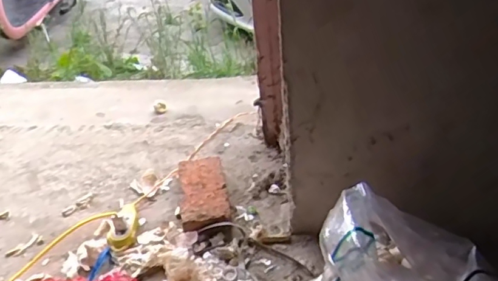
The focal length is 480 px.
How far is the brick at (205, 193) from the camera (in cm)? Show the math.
Opposite edges: (195, 159), (207, 225)
True span ~ 16.2 cm
Span in the image = sqrt((207 - 195)**2 + (225 - 159)**2) = 67 px
Distance = focal length * true span / span in the image = 480 * 16.2 / 67 = 116.1 cm
